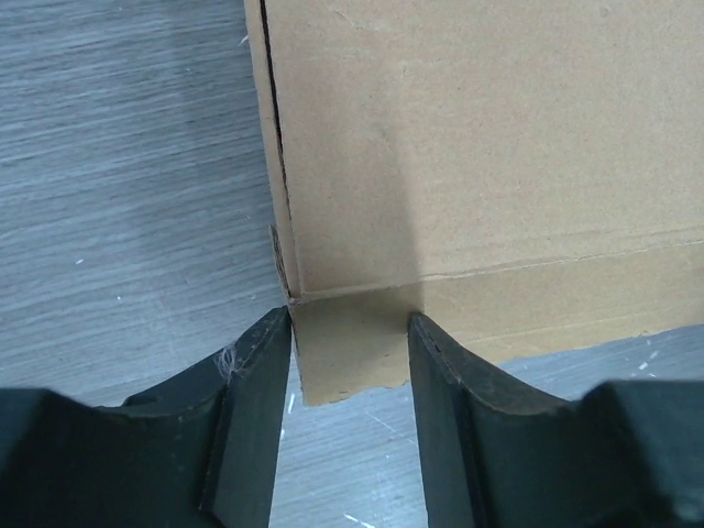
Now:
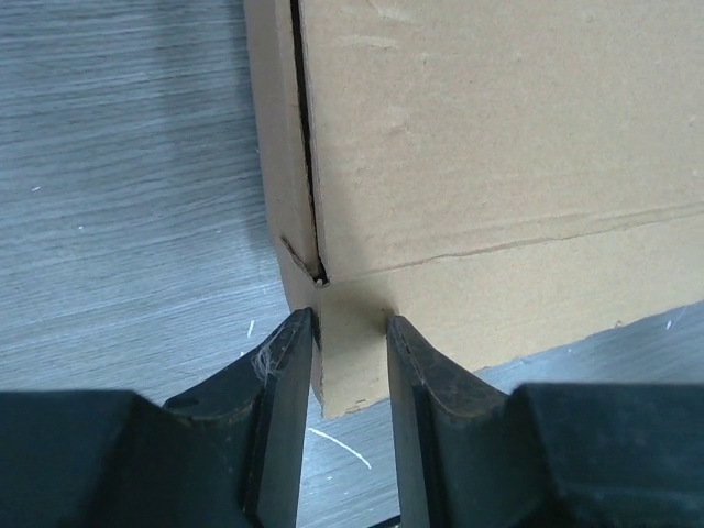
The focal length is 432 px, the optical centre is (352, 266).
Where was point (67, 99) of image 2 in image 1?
[108, 176]
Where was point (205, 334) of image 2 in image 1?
hidden
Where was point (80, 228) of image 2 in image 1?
[119, 298]
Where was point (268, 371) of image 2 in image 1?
on the gripper
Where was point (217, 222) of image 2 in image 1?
[251, 288]
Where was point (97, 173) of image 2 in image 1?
[134, 243]
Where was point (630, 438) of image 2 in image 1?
on the gripper
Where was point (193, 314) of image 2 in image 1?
hidden
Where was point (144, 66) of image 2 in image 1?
[177, 139]
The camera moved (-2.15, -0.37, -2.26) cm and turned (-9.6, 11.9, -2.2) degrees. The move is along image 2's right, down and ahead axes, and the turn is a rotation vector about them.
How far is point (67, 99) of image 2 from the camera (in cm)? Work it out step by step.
In image 1: (108, 176)
Lens distortion: small
Corrected for the turn = (108, 176) rotated by (9.6, -11.9, 2.2) degrees = (-43, 61)
Shift in x = -43 - 67 = -110 px
Pixels from centre = -43 - 352 = -395 px
Depth = (focal length · move right - pixels from centre · move ahead) / shift = (432 · (-2.15) - (-395) · (-2.26)) / (-110) = (-928.8 - 892.7) / (-110) = -1821.5 / (-110) = 16.6 cm
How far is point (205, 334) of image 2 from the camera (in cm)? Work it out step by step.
In image 1: hidden, so can't triangulate
Depth ≈ 22.6 cm
